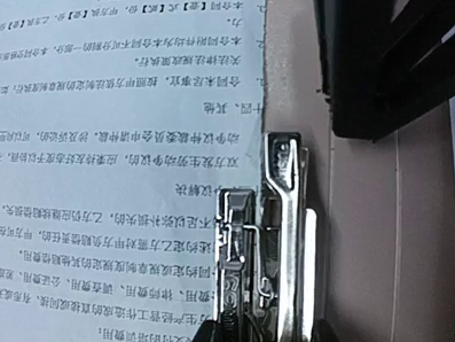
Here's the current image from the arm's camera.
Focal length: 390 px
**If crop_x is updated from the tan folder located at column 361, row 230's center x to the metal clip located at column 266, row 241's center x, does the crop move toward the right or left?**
left

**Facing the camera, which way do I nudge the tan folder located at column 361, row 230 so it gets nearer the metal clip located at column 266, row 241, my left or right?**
right

